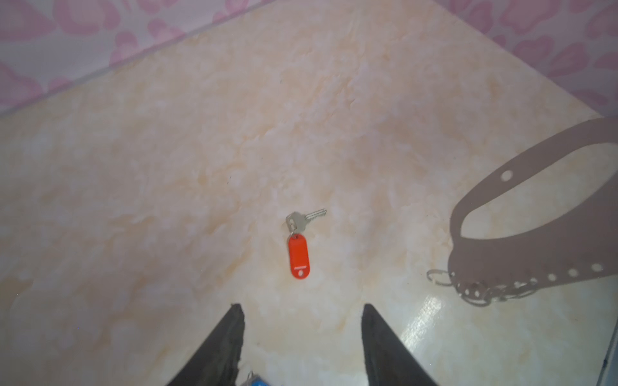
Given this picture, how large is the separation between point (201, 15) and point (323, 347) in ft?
1.761

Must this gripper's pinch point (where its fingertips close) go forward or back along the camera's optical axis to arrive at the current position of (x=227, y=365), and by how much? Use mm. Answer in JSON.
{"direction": "back", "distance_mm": 19}

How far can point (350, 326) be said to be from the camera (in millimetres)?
236

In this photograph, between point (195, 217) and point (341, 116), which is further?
point (341, 116)

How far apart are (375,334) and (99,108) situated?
0.425 m

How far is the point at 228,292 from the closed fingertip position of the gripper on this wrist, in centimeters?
17.2

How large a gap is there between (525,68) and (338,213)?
0.501m

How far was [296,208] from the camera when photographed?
28.1 cm

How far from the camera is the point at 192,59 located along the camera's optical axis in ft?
1.185

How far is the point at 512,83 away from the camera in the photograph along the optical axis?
1.356 ft

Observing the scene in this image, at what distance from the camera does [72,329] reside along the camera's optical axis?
0.699ft

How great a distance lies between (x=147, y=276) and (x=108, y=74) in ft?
1.008

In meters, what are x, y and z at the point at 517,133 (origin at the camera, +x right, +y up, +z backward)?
(0.369, 0.093, -0.366)

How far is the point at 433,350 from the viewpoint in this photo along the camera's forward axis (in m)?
0.235

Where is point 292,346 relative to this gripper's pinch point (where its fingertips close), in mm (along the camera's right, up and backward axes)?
(-7, -99, -130)

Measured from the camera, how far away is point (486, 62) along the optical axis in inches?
16.97

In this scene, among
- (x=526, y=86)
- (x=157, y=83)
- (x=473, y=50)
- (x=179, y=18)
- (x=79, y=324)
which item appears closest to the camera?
(x=79, y=324)

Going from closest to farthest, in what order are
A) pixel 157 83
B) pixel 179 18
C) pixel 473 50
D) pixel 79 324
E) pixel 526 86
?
1. pixel 79 324
2. pixel 157 83
3. pixel 179 18
4. pixel 526 86
5. pixel 473 50

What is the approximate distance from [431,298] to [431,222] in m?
0.089

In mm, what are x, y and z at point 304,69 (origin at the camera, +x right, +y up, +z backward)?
(8, 200, -376)

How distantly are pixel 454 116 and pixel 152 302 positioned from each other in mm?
497

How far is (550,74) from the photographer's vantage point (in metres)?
0.469

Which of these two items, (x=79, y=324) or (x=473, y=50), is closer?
(x=79, y=324)

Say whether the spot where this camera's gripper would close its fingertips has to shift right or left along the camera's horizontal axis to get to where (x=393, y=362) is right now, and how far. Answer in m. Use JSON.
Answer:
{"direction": "right", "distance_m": 0.028}

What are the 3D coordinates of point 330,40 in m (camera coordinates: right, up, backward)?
(0.058, 0.272, -0.412)

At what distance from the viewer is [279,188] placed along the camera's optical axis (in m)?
0.289
